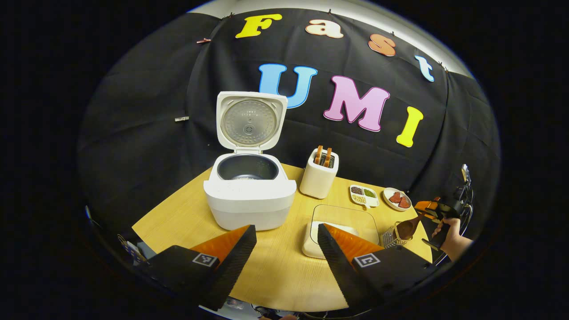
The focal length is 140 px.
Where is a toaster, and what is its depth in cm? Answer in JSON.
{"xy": [319, 177], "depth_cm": 52.8}
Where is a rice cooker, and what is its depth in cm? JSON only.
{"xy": [250, 196], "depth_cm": 29.2}
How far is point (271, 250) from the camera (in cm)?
33.7
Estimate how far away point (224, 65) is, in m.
0.608
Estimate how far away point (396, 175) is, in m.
0.762
